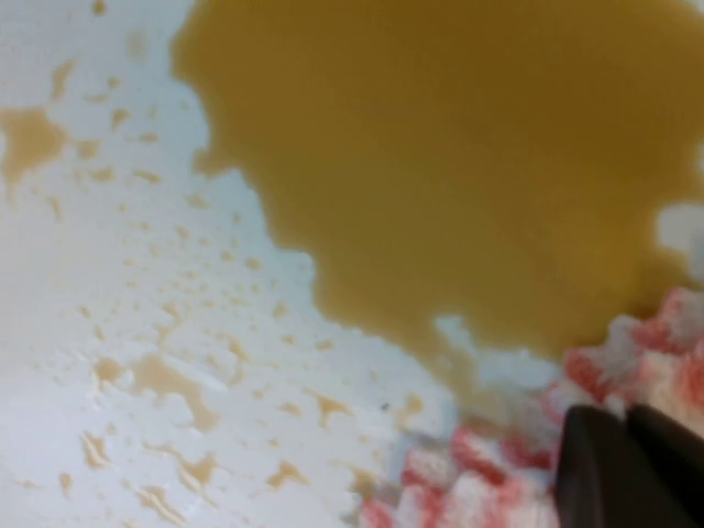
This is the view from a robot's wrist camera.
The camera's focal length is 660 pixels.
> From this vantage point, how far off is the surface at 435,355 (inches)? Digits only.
5.2
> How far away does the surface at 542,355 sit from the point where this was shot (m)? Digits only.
0.127
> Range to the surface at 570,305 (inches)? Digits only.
4.9
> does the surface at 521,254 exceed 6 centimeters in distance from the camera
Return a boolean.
true
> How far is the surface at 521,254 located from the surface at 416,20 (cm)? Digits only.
4.8
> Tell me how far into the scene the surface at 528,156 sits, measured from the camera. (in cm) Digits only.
12.3
